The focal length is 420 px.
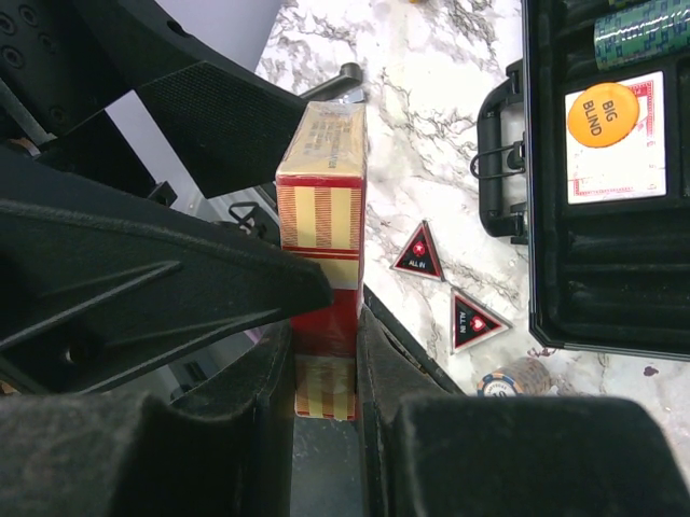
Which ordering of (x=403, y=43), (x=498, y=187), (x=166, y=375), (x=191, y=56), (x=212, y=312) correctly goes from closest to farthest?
(x=212, y=312)
(x=191, y=56)
(x=498, y=187)
(x=403, y=43)
(x=166, y=375)

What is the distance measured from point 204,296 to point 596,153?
0.338 m

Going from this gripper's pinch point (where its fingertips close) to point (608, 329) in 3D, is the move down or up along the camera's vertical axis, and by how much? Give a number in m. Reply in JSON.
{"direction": "down", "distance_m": 0.032}

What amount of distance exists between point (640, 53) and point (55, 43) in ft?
1.178

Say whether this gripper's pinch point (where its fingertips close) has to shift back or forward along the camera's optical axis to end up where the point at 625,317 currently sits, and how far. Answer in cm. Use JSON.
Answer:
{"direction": "forward", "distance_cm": 17.8}

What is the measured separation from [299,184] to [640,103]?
330 mm

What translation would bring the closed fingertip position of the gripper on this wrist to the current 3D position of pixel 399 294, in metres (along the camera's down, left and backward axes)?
(0.019, -0.065, -0.342)

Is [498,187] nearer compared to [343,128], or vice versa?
[343,128]

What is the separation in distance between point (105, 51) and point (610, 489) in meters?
0.183

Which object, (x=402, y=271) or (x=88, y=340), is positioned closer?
(x=88, y=340)

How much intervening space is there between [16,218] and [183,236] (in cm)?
3.2

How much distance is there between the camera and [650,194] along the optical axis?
30.8 cm

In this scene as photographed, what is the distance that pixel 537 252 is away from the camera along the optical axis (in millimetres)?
340

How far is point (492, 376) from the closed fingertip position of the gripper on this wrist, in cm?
24.8

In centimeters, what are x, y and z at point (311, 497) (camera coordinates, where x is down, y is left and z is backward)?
(33.2, 5.2, -59.0)

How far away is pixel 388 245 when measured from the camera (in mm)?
501

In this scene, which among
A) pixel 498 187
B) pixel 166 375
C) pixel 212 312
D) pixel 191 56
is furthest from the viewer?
pixel 166 375

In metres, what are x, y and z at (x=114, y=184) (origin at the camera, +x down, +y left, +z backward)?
(-0.030, 0.091, -0.164)

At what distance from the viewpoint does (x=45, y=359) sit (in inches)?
4.25

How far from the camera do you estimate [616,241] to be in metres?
0.336

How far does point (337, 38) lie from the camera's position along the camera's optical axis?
0.553 metres

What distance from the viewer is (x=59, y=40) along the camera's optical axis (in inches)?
5.32

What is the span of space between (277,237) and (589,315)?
0.414 meters

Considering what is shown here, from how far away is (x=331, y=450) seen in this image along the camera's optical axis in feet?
1.848

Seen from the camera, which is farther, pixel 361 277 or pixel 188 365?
pixel 188 365

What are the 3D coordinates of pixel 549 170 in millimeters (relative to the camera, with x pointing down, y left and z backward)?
(-74, -163, -341)

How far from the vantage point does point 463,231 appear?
1.432ft
